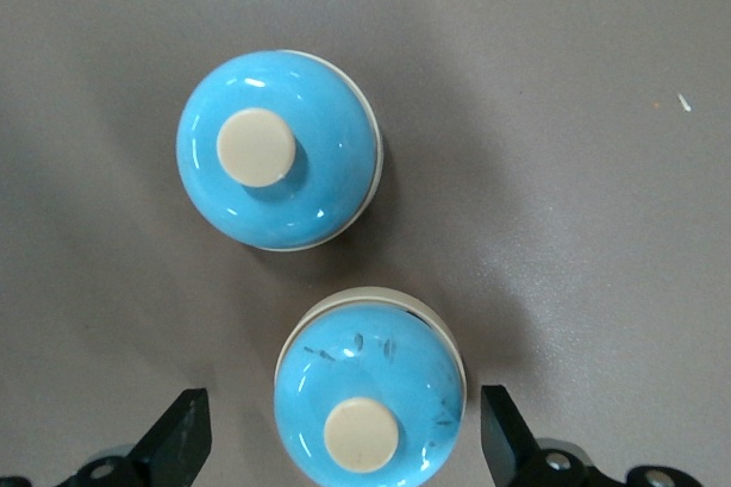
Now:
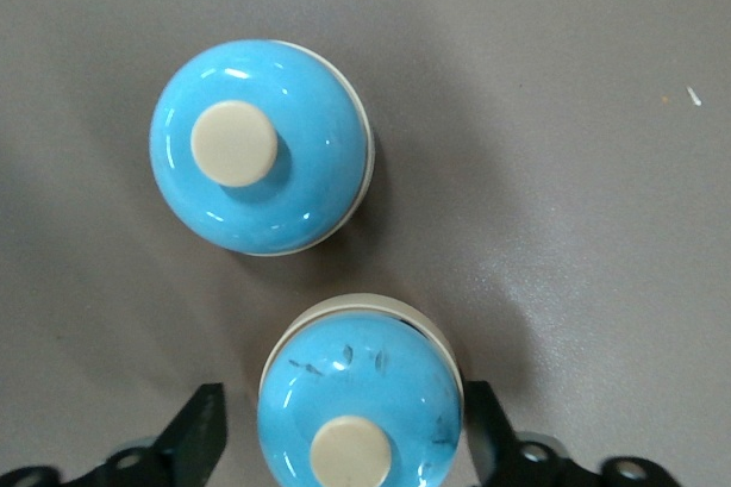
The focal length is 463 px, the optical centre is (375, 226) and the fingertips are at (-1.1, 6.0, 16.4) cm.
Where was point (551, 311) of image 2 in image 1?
[549, 304]
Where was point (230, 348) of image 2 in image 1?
[246, 336]
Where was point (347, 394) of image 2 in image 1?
[357, 378]
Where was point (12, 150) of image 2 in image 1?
[44, 152]
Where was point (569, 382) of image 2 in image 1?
[565, 371]
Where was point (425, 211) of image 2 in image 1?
[430, 209]
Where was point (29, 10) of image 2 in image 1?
[61, 21]
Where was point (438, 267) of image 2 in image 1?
[442, 262]
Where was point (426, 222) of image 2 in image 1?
[431, 219]
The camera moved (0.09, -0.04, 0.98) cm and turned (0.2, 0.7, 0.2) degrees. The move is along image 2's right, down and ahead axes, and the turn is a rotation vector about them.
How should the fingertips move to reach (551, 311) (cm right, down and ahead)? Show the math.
Same point in image 1: (549, 304)
Lens distortion: small
Without the rotation = (549, 304) rotated by (-0.2, -0.7, -0.2) degrees = (543, 305)
Parallax in x = 543 − 551 = -8 px, too small to triangulate
Depth by eye ≈ 14.5 cm
Right of the camera = (x − centre x) × depth / focal length = (551 − 375) × 14.5 / 463 = 5.5 cm
Down from the camera = (y − centre y) × depth / focal length = (311 − 226) × 14.5 / 463 = 2.7 cm
From the fingertips = (right, down, depth) − fingertips = (5.5, 2.7, 14.5) − (-1.1, 6.0, 16.4) = (6.6, -3.3, -1.9) cm
Between the fingers? no
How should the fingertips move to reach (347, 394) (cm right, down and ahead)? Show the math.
Same point in image 1: (357, 378)
Lens distortion: small
Without the rotation = (357, 378) rotated by (-0.2, -0.7, -0.2) degrees = (352, 380)
Parallax in y = 380 − 394 = -14 px
Pixels from centre = 380 − 226 = 154 px
Depth = (focal length × move down − pixels from centre × move ahead) / parallax = (463 × (-0.04) − 154 × 0.98) / (-14) = (-18.52 − 150.92) / (-14) = -169.44 / (-14) = 12.1 cm
Right of the camera = (x − centre x) × depth / focal length = (347 − 375) × 12.1 / 463 = -0.7 cm
Down from the camera = (y − centre y) × depth / focal length = (394 − 226) × 12.1 / 463 = 4.4 cm
From the fingertips = (right, down, depth) − fingertips = (-0.7, 4.4, 12.1) − (-1.1, 6.0, 16.4) = (0.4, -1.6, -4.3) cm
Between the fingers? no
